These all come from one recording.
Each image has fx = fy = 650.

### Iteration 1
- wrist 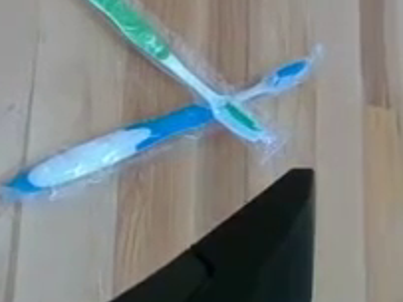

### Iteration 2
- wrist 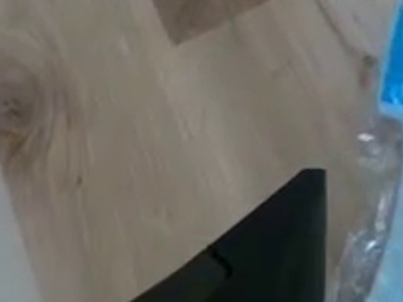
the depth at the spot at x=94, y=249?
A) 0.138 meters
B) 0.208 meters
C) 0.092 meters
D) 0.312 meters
A
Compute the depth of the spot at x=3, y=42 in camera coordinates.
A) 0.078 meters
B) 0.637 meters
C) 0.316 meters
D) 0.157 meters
D
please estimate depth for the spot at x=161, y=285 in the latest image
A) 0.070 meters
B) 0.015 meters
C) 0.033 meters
A
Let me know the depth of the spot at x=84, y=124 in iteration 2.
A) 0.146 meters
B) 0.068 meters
A
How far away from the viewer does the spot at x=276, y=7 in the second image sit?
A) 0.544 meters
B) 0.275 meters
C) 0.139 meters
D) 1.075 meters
C
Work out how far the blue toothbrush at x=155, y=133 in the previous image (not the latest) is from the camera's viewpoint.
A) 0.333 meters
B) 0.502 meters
A
